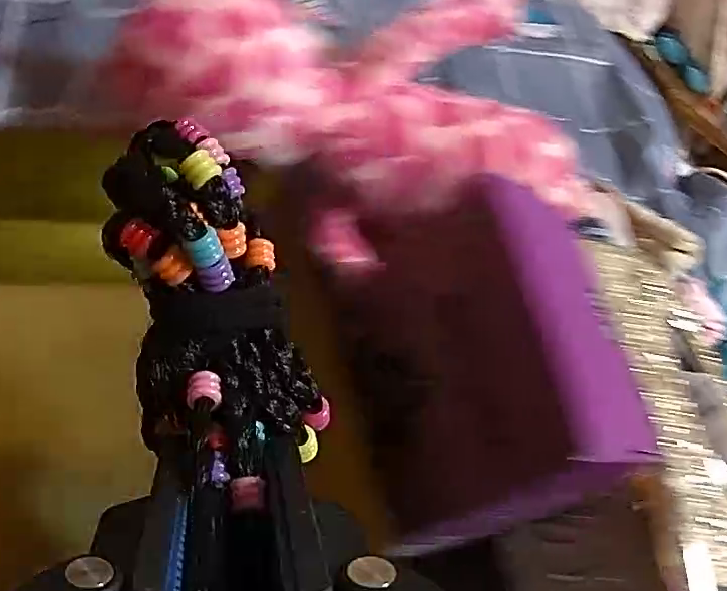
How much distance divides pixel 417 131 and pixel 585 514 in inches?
6.68

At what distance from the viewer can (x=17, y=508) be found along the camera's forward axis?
0.177 metres

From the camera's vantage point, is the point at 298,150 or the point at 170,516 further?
the point at 298,150

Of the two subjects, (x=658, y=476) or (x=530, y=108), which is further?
(x=530, y=108)

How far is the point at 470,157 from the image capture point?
264 millimetres

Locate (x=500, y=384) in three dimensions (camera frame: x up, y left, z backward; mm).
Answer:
(-26, -41, -179)

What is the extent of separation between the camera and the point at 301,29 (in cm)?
24.8

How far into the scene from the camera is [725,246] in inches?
26.19

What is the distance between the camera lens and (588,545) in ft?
0.687

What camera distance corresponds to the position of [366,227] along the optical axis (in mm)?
278

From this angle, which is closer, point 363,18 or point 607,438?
point 607,438

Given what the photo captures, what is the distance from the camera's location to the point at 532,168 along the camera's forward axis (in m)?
0.270

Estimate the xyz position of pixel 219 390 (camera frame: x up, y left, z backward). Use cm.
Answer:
(-1.8, 2.7, -11.2)

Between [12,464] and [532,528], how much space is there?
0.651 feet

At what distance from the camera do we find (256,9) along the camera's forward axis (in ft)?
0.738

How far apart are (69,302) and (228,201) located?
142 mm

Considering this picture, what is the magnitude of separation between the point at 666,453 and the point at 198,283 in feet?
0.579

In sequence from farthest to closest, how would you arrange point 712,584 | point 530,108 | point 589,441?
point 530,108 → point 712,584 → point 589,441

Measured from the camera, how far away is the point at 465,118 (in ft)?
0.884

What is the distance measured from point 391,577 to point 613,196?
439 millimetres

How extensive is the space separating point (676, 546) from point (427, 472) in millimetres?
98

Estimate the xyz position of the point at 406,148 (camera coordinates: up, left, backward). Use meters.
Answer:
(0.063, -0.020, -0.260)

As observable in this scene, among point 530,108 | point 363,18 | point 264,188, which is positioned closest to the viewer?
point 264,188
